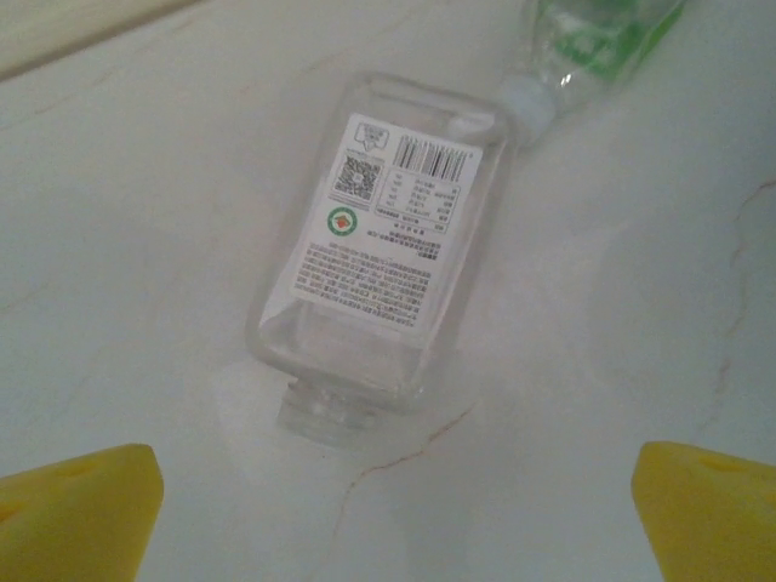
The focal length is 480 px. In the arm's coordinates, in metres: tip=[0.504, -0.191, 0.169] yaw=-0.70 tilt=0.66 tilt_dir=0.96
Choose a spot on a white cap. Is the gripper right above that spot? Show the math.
White cap: at (526, 97)
Where the gripper would land: (417, 423)
Offset right in the image: about 0.054 m
Offset up in the image: about 0.145 m
Image right, in the arm's axes = (cos(yaw), sin(yaw)) = (cos(-0.70), sin(-0.70)) = (0.765, -0.644)
Image up, in the arm's axes = (-sin(yaw), cos(yaw)) = (0.644, 0.765)
Move = offset right * image right + offset up * image up = 0.054 * (0.765, -0.644) + 0.145 * (0.644, 0.765) = (0.135, 0.076) m
New position = tip + move = (0.504, -0.191) + (0.135, 0.076) = (0.639, -0.115) m
Length of the move = sqrt(0.135^2 + 0.076^2) = 0.155 m
Lined up (within 0.02 m)? 0.155 >= 0.02, so no
